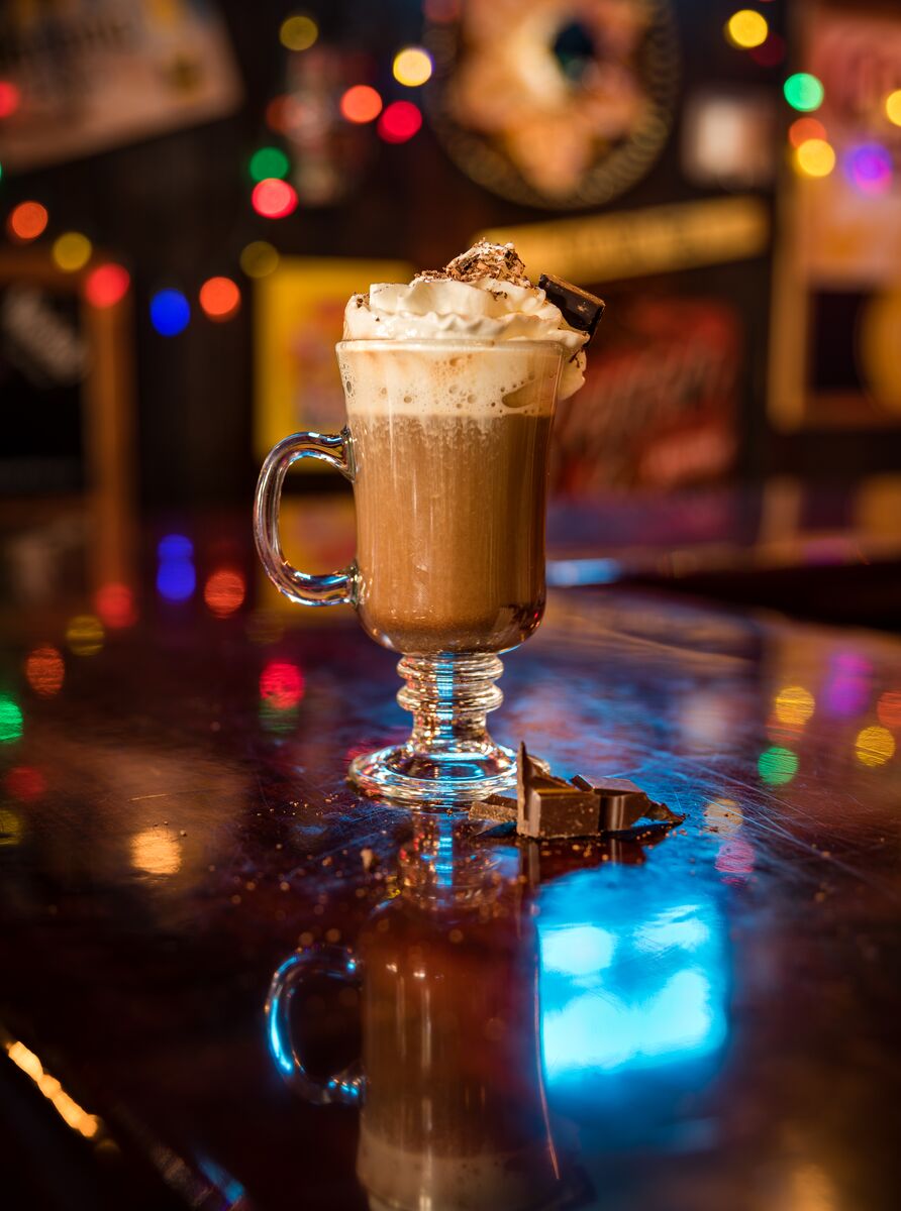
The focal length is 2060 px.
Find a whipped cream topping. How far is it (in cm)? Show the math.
Pixel: (469, 308)
Edge pixels: (352, 296), (587, 337)
Size in pixels = √((587 − 352)² + (337 − 296)²) = 239 px
Physical size ≈ 7.6 cm
Depth = focal length × physical size ÷ size in pixels = 2060 × 7.6 ÷ 239 = 65.5 cm
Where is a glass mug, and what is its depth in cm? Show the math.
Pixel: (435, 540)
Edge pixels: (431, 801), (435, 340)
Size in pixels = √((435 − 431)² + (801 − 340)²) = 461 px
Physical size ≈ 15.1 cm
Depth = focal length × physical size ÷ size in pixels = 2060 × 15.1 ÷ 461 = 67.5 cm
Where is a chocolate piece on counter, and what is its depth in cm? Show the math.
Pixel: (552, 803)
Edge pixels: (518, 777), (591, 834)
Size in pixels = √((591 − 518)² + (834 − 777)²) = 93 px
Physical size ≈ 2.7 cm
Depth = focal length × physical size ÷ size in pixels = 2060 × 2.7 ÷ 93 = 59.8 cm
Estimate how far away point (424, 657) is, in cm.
68.0
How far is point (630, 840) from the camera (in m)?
0.609
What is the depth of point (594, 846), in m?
0.604
